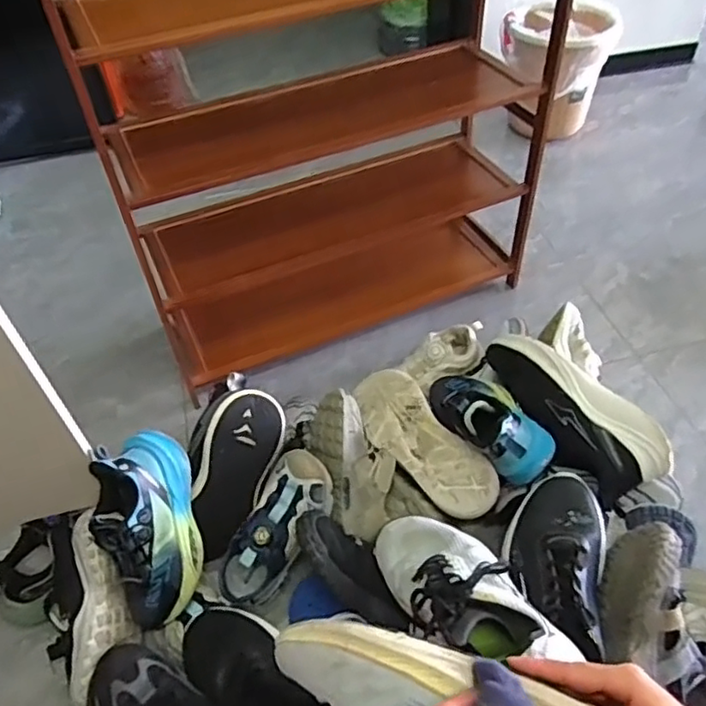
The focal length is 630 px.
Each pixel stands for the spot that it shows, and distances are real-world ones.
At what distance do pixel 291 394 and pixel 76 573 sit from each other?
1.447ft

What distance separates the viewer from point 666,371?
3.580ft

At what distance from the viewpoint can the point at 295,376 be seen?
1.144 meters

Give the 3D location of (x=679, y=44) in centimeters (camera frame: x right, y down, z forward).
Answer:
(95.5, -90.0, 182.7)

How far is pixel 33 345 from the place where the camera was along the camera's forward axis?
3.753ft

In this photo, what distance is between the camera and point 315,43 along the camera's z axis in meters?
2.239

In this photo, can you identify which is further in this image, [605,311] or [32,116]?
[32,116]

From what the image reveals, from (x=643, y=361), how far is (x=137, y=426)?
0.890m

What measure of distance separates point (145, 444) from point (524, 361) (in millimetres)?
520

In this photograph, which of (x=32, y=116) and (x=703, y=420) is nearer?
(x=703, y=420)

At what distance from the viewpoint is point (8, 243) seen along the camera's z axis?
1375mm

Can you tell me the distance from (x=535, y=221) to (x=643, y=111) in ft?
2.254

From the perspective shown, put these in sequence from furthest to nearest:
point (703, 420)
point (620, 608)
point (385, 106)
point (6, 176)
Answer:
point (6, 176) → point (385, 106) → point (703, 420) → point (620, 608)

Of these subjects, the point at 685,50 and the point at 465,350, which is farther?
the point at 685,50

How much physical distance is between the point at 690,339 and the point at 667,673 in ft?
2.192

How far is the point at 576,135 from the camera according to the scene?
5.230 ft

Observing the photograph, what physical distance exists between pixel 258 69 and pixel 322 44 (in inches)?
10.89

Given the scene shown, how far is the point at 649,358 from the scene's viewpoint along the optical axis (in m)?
1.111

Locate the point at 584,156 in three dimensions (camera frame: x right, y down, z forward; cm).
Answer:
(57.7, -49.0, 155.7)

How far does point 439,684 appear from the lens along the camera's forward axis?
448 mm

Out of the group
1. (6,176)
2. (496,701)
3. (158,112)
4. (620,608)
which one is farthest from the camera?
(158,112)

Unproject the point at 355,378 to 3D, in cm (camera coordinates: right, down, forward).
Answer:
(0.5, 4.5, 110.6)

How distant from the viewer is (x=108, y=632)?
747 millimetres
